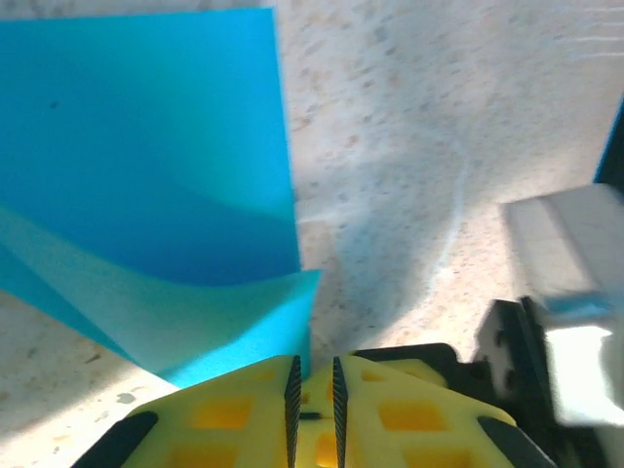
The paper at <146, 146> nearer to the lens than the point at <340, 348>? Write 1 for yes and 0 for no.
1
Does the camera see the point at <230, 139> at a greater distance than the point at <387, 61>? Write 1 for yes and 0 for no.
0
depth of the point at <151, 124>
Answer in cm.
The point at <151, 124> sits about 7.5 centimetres away.
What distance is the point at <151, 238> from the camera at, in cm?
The point at <151, 238> sits about 8.3 centimetres away.
